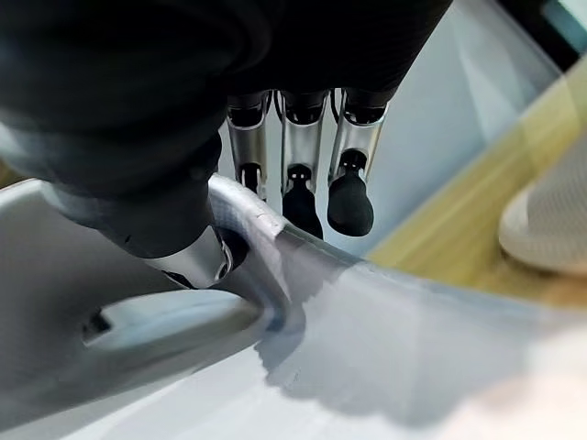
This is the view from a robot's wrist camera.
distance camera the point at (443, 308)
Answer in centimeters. 13.1 cm
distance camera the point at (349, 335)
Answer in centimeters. 13.3 cm
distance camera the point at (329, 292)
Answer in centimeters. 12.4 cm
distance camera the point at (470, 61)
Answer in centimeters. 49.4 cm
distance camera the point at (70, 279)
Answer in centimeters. 16.4 cm
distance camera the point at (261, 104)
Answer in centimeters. 12.2 cm
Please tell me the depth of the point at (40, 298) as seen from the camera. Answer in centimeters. 16.0 cm
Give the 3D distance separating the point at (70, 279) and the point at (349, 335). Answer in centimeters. 15.5 cm
